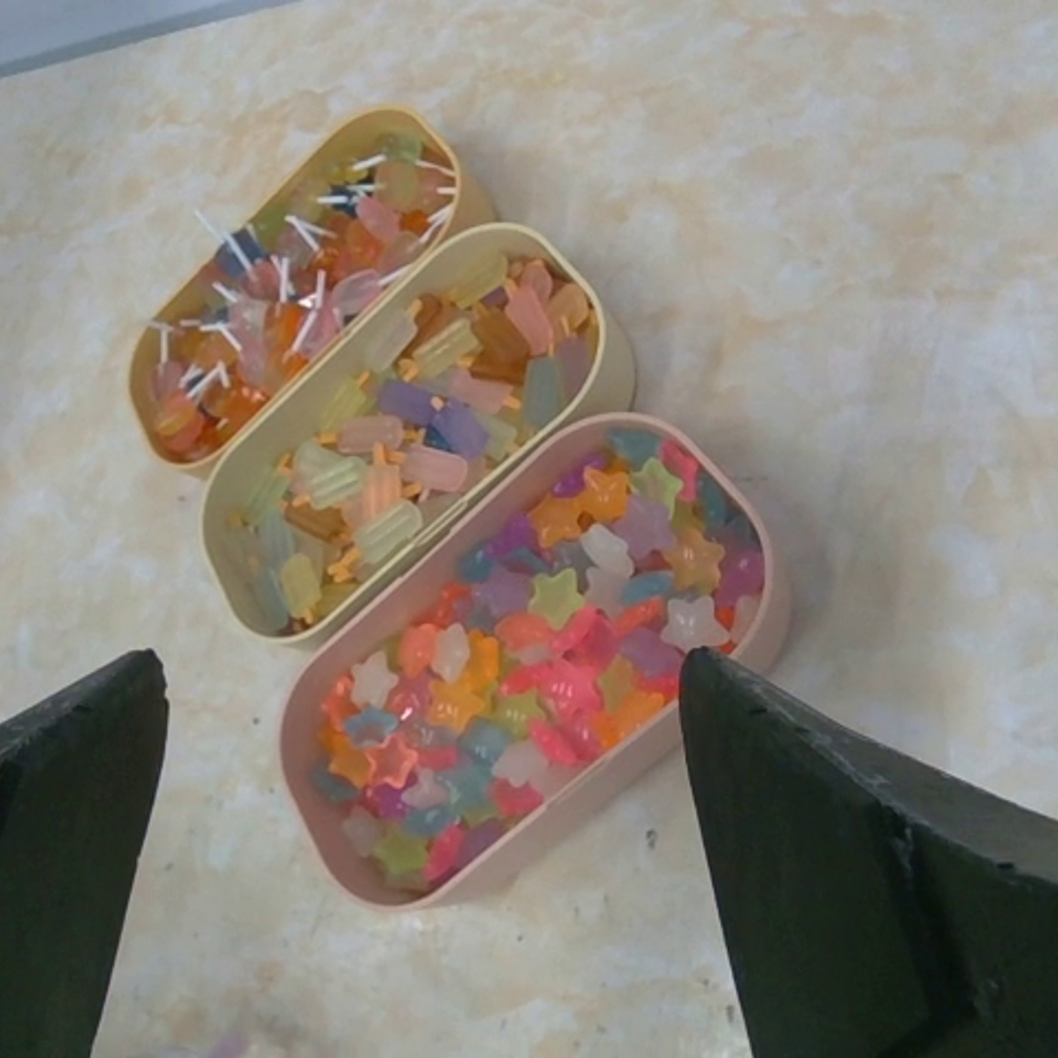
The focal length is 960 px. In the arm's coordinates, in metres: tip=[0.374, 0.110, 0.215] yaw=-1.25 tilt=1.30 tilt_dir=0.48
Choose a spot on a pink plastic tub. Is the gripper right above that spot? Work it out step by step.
Pink plastic tub: at (759, 629)
Spot straight below the gripper: (735, 802)
Gap right in the image: about 0.022 m
Gap up in the image: about 0.044 m
Image right, in the arm's axes = (cos(yaw), sin(yaw)) = (cos(-1.25), sin(-1.25)) = (0.315, -0.949)
Image up, in the arm's axes = (-sin(yaw), cos(yaw)) = (0.949, 0.315)
Move = gap right * image right + gap up * image up = 0.022 * (0.315, -0.949) + 0.044 * (0.949, 0.315) = (0.049, -0.007) m
Goal = tip + move = (0.374, 0.110) + (0.049, -0.007) = (0.423, 0.103) m
Distance to move = sqrt(0.049^2 + (-0.007)^2) = 0.049 m
Lined up (within 0.02 m)? 0.049 >= 0.02, so no
